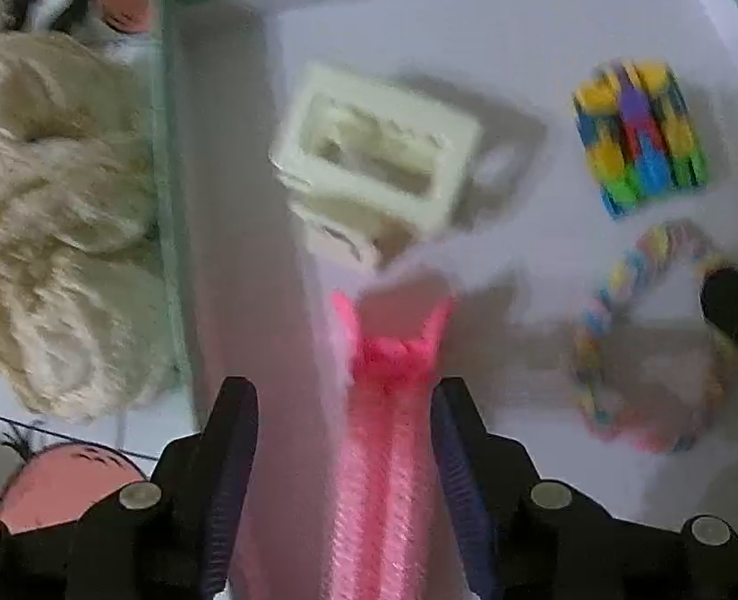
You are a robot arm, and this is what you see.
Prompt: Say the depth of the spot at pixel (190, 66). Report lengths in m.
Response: About 0.183 meters from the camera.

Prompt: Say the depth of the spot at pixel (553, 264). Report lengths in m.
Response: About 0.173 meters from the camera.

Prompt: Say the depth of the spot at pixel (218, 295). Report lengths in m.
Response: About 0.173 meters from the camera.

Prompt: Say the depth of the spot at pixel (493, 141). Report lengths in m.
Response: About 0.179 meters from the camera.

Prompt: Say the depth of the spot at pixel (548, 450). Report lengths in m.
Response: About 0.164 meters from the camera.

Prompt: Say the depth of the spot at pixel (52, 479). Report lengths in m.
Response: About 0.170 meters from the camera.

